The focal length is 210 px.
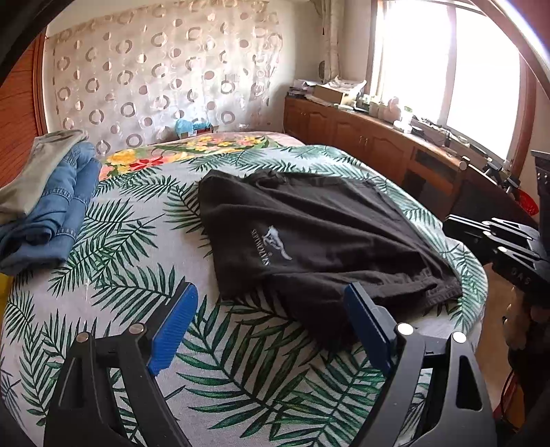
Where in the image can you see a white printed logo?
(275, 243)

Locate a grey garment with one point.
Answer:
[31, 172]

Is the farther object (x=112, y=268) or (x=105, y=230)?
(x=105, y=230)

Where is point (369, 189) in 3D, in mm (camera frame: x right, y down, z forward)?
(164, -70, 318)

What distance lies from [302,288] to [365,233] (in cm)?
10.2

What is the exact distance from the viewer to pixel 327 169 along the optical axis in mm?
368

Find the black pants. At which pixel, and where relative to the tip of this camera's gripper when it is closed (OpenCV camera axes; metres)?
(309, 241), offset (0.039, -0.026, 0.071)

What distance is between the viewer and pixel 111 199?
0.261 m

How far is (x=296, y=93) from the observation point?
5.787ft

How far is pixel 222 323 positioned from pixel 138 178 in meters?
0.299

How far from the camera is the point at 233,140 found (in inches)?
47.95

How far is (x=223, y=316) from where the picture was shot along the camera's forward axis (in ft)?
0.502

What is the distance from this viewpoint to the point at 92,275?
16.0 centimetres

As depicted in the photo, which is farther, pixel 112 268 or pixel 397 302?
pixel 112 268

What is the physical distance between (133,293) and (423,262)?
0.292 meters

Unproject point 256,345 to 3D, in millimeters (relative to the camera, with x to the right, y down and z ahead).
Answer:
(-9, 81, 137)

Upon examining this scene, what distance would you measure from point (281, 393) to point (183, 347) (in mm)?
76

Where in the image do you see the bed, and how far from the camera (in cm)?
[113, 275], 16.5 cm

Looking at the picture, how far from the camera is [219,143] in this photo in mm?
1158

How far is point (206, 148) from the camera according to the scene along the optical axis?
109.4cm

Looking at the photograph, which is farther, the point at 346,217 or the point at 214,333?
the point at 346,217
